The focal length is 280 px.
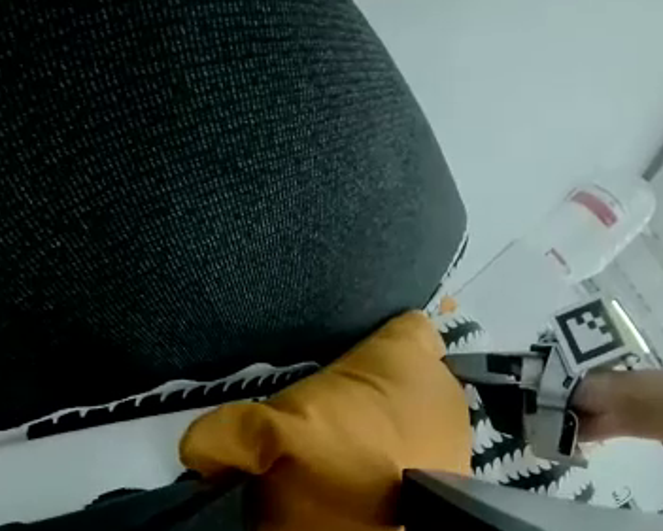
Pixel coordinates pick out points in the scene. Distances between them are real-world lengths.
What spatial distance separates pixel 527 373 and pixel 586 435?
83 mm

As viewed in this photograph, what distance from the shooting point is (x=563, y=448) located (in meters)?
0.18

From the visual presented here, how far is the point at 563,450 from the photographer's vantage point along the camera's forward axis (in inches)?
7.09

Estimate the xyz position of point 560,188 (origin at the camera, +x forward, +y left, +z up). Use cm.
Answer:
(75.6, -68.9, 27.6)

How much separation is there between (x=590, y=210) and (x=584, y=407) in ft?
3.36

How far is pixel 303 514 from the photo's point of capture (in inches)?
2.92

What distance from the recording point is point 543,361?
229 millimetres

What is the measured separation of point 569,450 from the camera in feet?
0.57

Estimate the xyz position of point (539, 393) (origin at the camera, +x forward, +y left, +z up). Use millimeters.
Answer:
(204, -190, -106)

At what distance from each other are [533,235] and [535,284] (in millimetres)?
173

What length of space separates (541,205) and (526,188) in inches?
8.69

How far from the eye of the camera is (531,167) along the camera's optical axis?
21.91 inches

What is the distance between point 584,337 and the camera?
0.21 m

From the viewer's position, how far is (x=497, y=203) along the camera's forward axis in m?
0.59

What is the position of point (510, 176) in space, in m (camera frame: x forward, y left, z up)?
(0.531, -0.355, 0.195)

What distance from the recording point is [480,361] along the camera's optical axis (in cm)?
26.3
